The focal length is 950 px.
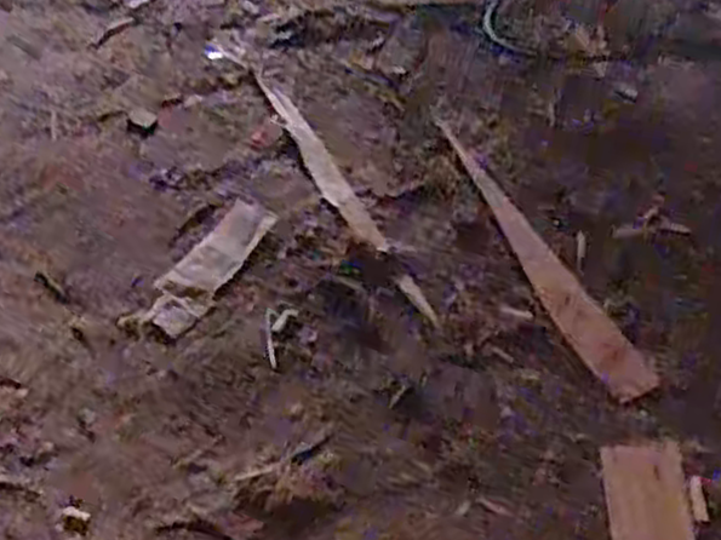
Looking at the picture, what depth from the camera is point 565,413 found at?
0.71 metres

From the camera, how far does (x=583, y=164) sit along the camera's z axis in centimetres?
85.9

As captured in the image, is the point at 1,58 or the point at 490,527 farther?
the point at 1,58

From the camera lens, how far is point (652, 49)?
36.36 inches

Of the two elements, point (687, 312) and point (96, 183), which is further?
point (96, 183)

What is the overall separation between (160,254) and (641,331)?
15.71 inches

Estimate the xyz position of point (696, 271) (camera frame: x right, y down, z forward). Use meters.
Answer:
(0.273, 0.001, 0.777)

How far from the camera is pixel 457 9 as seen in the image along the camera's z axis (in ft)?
3.22

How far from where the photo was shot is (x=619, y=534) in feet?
2.14

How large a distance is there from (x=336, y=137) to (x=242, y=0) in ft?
0.76

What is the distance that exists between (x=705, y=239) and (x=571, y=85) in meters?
0.21

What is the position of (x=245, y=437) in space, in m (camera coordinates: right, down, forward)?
(-0.086, 0.125, 0.706)

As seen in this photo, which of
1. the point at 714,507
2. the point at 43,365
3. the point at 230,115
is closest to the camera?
the point at 714,507

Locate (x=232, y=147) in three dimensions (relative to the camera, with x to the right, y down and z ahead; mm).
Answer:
(-120, -115, 889)

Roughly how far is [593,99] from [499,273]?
224 mm

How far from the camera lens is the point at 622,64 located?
91.7 cm

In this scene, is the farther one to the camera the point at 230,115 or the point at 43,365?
the point at 230,115

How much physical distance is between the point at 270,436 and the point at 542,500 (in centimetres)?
20.2

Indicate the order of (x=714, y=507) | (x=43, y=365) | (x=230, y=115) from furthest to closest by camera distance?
(x=230, y=115) → (x=43, y=365) → (x=714, y=507)

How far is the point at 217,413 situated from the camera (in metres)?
0.71

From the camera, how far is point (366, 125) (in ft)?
2.96

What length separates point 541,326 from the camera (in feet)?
2.48

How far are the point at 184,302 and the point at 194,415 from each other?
0.11 meters
